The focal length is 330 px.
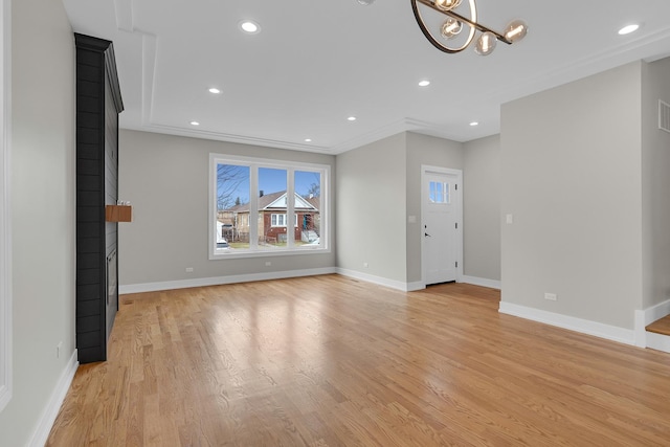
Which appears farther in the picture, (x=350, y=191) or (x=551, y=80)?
(x=350, y=191)

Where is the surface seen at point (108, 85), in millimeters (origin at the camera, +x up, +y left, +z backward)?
(1390, 2280, -3271)

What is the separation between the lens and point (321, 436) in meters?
1.82

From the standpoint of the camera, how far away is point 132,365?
270 centimetres

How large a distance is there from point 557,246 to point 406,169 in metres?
2.53

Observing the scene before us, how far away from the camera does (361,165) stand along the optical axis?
657cm

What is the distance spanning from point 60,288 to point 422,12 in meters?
3.25

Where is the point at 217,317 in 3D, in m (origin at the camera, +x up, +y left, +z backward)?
(-1.17, 1.46, -4.04)

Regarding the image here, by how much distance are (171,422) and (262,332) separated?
1.58m

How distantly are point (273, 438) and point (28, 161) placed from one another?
193cm

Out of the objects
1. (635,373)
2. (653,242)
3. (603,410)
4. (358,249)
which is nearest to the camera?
(603,410)

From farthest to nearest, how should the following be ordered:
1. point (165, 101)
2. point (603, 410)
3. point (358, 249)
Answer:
point (358, 249) → point (165, 101) → point (603, 410)

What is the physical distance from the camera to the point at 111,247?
11.6ft

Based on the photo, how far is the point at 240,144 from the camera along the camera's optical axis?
6367 millimetres

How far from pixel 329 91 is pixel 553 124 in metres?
2.61

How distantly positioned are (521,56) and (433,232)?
3399 millimetres

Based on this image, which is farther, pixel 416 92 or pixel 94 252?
pixel 416 92

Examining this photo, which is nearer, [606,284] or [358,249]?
[606,284]

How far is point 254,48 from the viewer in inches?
117

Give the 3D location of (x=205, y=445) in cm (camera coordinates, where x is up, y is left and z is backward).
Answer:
(-119, 69, -174)

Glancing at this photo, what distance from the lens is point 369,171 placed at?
250 inches

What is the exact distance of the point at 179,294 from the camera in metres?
5.29

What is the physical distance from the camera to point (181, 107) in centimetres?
448
